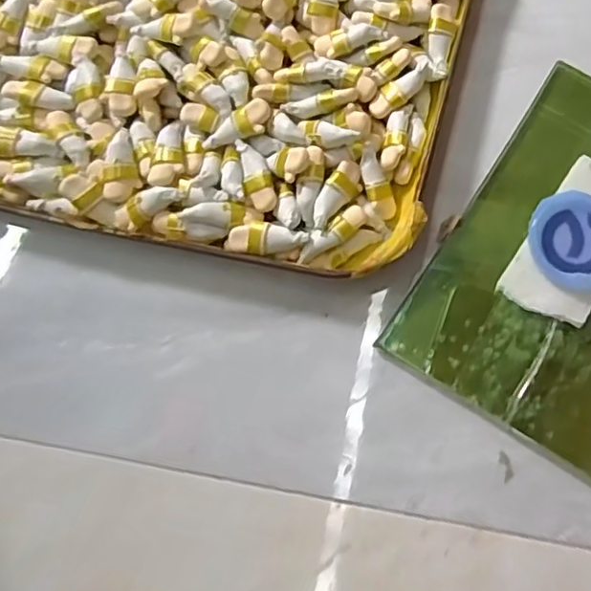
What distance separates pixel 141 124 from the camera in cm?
18.8

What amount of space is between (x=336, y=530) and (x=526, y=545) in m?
0.05

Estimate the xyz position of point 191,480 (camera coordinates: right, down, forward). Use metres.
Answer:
(-0.024, 0.045, 0.180)

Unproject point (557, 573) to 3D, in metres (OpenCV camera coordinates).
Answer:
(0.065, 0.066, 0.152)

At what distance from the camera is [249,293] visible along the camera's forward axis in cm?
18.5

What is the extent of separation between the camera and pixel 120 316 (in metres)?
0.19

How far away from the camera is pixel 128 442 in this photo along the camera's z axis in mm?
186

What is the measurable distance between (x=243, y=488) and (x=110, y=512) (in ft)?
0.11

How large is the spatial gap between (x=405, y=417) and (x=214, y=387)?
0.05m

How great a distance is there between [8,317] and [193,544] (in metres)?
0.08

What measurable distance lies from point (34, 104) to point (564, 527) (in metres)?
0.19

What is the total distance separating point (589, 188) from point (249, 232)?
98 millimetres

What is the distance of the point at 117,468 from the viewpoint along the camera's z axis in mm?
185

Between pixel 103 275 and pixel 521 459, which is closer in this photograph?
pixel 521 459

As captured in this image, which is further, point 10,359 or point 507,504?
point 10,359

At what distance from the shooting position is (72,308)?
0.646ft

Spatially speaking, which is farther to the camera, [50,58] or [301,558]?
[50,58]

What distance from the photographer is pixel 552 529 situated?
0.506 ft

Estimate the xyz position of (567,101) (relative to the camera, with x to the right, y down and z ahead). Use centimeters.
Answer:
(8.4, -5.9, 16.5)

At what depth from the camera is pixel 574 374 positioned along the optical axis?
15.5 centimetres

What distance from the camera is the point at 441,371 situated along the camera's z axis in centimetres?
16.3
